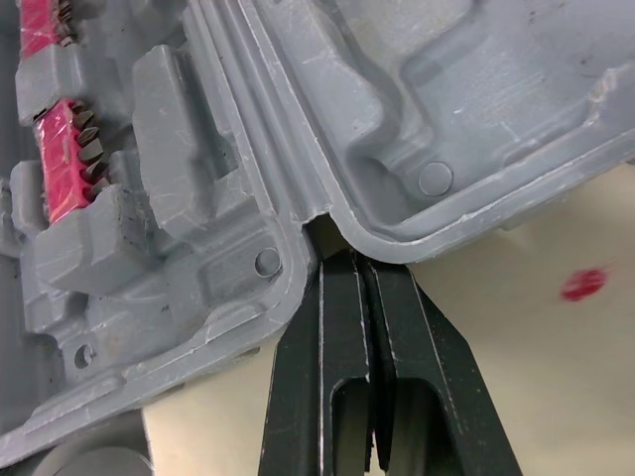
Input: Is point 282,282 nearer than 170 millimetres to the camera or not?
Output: Yes
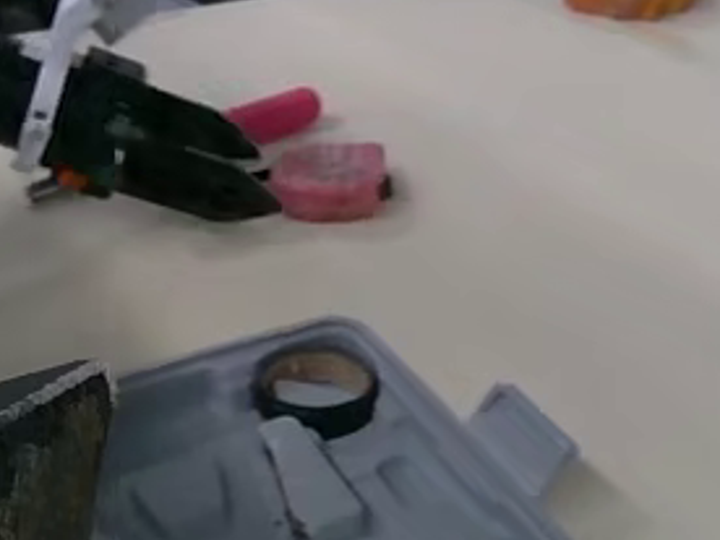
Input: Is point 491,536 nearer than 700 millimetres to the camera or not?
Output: Yes
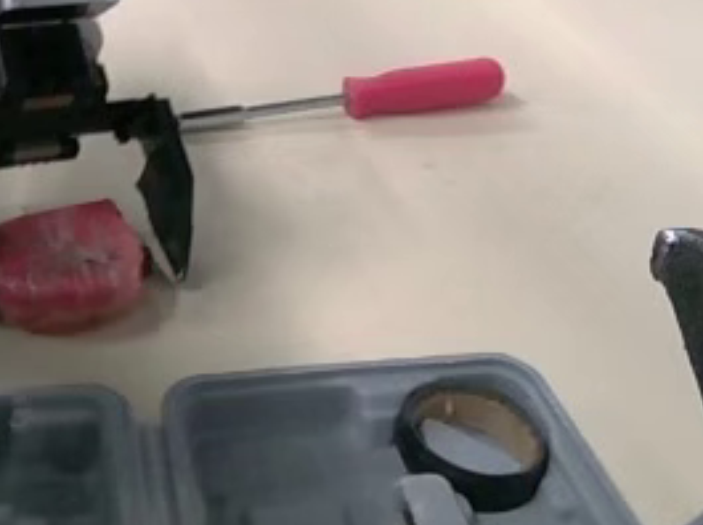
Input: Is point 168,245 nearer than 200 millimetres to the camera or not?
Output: No
